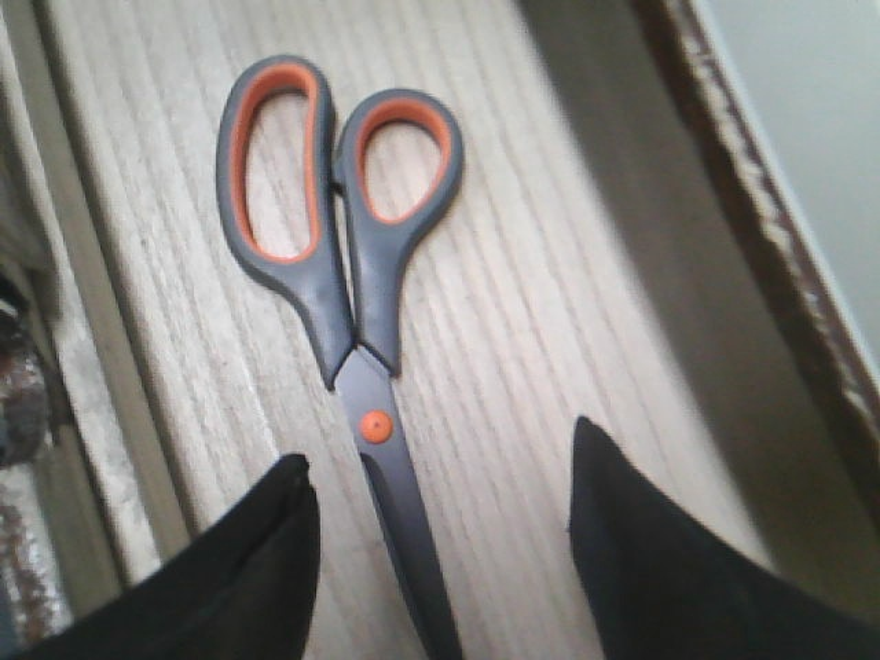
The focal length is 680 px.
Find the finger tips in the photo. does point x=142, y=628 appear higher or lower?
lower
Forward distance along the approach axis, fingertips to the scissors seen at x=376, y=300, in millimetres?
93 millimetres
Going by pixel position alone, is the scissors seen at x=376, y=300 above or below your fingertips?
above
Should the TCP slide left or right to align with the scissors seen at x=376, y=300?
left
